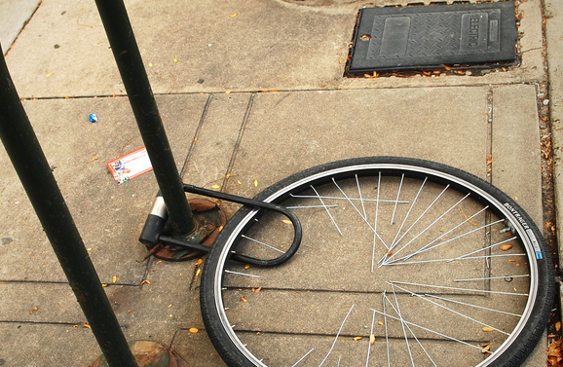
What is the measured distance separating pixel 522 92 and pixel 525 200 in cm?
67

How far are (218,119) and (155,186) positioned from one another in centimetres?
49

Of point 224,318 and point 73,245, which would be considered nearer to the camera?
point 73,245

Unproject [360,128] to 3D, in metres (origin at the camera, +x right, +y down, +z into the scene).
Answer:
(0.35, -0.25, 3.30)

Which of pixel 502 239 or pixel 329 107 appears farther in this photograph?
pixel 329 107

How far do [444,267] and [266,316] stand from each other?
0.67 meters

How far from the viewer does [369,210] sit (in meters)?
2.94

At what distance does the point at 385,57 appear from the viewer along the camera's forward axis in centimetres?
365

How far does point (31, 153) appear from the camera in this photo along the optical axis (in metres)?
1.74

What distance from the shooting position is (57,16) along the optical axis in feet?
14.3

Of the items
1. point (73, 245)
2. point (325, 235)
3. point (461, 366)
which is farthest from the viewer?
point (325, 235)

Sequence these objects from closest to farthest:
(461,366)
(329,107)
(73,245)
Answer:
(73,245) < (461,366) < (329,107)

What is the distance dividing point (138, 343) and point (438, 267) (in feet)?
3.67

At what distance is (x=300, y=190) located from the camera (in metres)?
3.02

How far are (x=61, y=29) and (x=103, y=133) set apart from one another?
1112 millimetres

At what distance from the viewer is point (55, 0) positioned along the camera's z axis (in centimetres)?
451

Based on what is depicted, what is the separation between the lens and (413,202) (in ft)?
9.66

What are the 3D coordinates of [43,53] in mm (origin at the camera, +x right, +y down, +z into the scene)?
(-1386, -760, 4099)

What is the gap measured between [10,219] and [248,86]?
4.37ft

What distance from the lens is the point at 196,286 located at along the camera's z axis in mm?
2756

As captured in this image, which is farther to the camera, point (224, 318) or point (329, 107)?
point (329, 107)

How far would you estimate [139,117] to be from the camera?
2521 mm

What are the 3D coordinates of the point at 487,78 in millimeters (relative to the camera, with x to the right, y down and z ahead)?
(950, -490, 3468)
